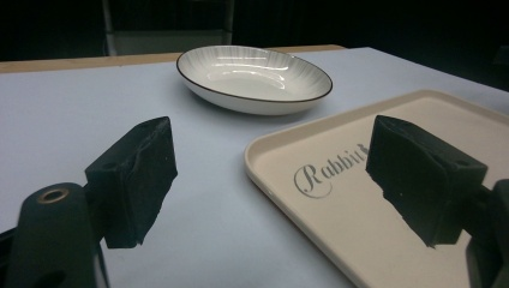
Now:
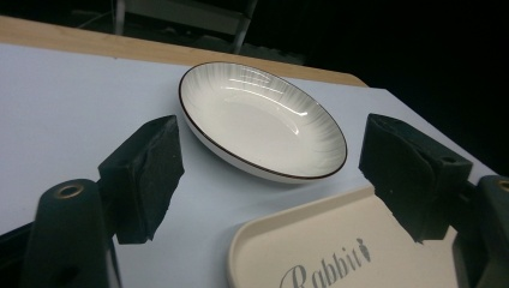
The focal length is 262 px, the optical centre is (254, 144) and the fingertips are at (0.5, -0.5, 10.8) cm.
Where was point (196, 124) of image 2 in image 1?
[196, 83]
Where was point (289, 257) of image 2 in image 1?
[299, 160]
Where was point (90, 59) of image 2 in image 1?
[101, 70]
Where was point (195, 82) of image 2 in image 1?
[189, 63]
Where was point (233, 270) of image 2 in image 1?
[251, 166]
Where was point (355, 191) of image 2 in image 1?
[352, 110]
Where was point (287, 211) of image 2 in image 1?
[290, 129]
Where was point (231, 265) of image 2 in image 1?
[249, 165]
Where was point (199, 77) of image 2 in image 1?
[192, 59]
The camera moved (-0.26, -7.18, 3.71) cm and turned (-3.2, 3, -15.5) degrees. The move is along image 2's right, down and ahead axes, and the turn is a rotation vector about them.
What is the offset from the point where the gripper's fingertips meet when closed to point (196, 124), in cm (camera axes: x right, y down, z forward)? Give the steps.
Same point in image 1: (196, 83)
Lens distortion: small
Corrected for the turn = (196, 83) rotated by (3.2, -3, 15.5) degrees = (202, 51)
Parallax in y = 51 - 124 = -73 px
Pixels from centre = 51 - 144 = -93 px
Depth = (focal length × move down - pixels from centre × move ahead) / parallax = (262 × (-7.18) - (-93) × 3.71) / (-73) = (-1881.16 - (-345.03)) / (-73) = -1536.13 / (-73) = 21.0 cm
Right of the camera = (x - centre x) × depth / focal length = (196 - 254) × 21.0 / 262 = -4.6 cm
Down from the camera = (y - centre y) × depth / focal length = (124 - 144) × 21.0 / 262 = -1.6 cm
Offset = (right, down, depth) - fingertips = (-4.6, -1.6, 21.0) - (0.5, -0.5, 10.8) = (-5.1, -1.1, 10.2) cm
Is that point where the fingertips would close? no
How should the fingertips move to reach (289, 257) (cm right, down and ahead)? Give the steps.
Same point in image 1: (299, 160)
Lens distortion: small
Corrected for the turn = (299, 160) rotated by (3.2, -3, 15.5) degrees = (281, 155)
Parallax in y = 155 - 257 = -102 px
Pixels from centre = 155 - 144 = 11 px
Depth = (focal length × move down - pixels from centre × move ahead) / parallax = (262 × (-7.18) - 11 × 3.71) / (-102) = (-1881.16 - 40.81) / (-102) = -1921.97 / (-102) = 18.8 cm
Right of the camera = (x - centre x) × depth / focal length = (289 - 254) × 18.8 / 262 = 2.5 cm
Down from the camera = (y - centre y) × depth / focal length = (257 - 144) × 18.8 / 262 = 8.1 cm
Offset = (right, down, depth) - fingertips = (2.5, 8.1, 18.8) - (0.5, -0.5, 10.8) = (2.0, 8.6, 8.0) cm
Is that point where the fingertips would close? no
